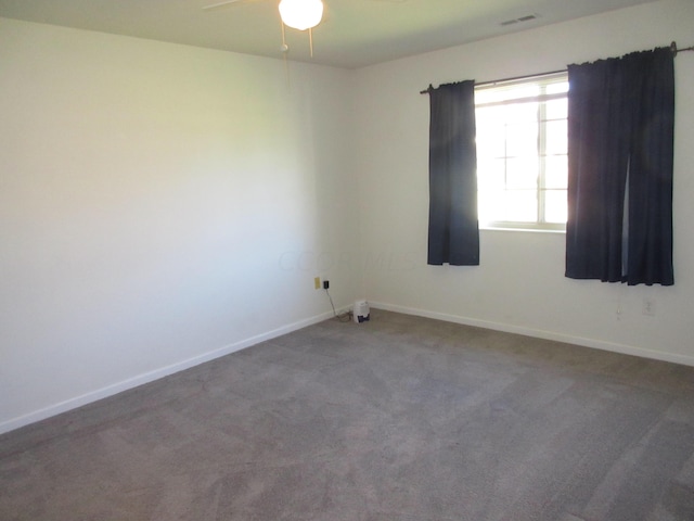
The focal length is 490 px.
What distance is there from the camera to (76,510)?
7.19 feet

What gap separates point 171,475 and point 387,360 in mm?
1754

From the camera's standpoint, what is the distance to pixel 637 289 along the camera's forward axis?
3441 millimetres

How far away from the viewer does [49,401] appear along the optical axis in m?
3.07

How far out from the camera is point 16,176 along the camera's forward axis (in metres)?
2.85

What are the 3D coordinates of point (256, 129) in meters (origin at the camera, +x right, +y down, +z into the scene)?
(-0.75, -1.08, 4.07)

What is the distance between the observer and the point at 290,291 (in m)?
4.46

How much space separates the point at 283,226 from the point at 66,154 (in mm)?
1801

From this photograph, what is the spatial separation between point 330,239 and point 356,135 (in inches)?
42.8

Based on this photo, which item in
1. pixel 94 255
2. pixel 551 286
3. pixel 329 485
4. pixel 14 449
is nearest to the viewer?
pixel 329 485

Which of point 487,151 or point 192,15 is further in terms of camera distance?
point 487,151

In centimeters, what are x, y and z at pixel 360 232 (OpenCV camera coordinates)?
(14, -29, 509)

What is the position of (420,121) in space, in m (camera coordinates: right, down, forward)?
(0.66, -1.25, 4.43)

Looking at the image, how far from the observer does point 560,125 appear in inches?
147

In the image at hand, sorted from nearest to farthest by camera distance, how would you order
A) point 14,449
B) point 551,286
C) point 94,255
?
point 14,449
point 94,255
point 551,286

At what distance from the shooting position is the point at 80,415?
3.08 m

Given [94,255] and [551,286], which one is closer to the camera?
[94,255]

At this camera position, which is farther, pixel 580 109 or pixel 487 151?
pixel 487 151

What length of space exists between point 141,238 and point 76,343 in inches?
31.3

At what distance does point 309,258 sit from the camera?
462cm

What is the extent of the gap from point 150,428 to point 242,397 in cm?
58

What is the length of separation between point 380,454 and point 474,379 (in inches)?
42.4

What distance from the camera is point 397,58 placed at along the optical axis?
14.4 ft
